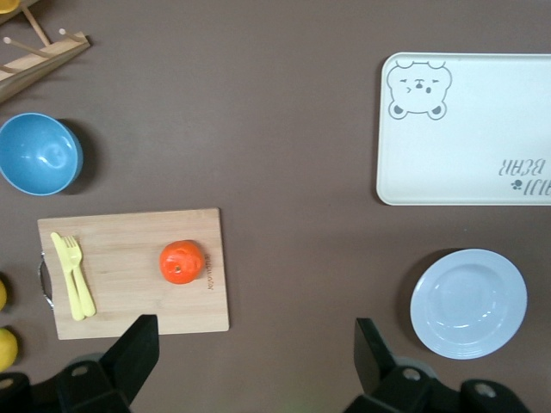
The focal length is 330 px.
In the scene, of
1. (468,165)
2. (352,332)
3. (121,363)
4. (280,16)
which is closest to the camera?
(121,363)

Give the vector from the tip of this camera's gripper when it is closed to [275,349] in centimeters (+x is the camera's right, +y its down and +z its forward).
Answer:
(0.6, 21.6, 49.9)

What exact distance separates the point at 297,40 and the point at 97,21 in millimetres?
341

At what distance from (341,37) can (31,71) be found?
52.6 centimetres

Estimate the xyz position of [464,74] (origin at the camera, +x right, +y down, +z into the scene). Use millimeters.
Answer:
(328, -240, 583)

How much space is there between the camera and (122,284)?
2.049ft

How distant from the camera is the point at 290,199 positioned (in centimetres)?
61.7

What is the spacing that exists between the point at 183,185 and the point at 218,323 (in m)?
0.272

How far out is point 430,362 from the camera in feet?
2.224

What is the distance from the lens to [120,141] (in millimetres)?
595

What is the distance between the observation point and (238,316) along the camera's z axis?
0.651m

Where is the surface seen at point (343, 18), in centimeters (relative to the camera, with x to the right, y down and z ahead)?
(11.3, -32.9, 56.8)

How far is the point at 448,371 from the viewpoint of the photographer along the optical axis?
68.2cm

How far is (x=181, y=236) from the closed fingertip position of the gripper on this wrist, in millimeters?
477

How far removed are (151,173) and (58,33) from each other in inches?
10.97

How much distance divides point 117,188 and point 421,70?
0.583m

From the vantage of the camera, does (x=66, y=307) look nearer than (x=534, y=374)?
Yes

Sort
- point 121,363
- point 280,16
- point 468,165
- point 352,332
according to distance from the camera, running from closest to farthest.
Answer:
point 121,363 → point 280,16 → point 468,165 → point 352,332

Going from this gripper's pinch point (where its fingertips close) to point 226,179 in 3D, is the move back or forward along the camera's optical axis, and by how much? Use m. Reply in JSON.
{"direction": "forward", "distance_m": 0.445}

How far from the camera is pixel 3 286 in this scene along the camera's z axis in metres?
0.618

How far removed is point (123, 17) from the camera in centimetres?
56.1

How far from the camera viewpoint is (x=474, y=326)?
655mm

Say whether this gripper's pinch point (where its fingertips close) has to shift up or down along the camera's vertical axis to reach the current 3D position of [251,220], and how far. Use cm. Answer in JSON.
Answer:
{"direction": "up", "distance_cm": 4.3}

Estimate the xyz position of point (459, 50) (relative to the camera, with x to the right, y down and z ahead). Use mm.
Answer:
(317, -280, 578)

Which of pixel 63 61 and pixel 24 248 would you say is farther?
pixel 24 248

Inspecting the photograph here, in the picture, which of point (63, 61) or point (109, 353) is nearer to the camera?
point (109, 353)

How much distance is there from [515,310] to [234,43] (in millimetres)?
722
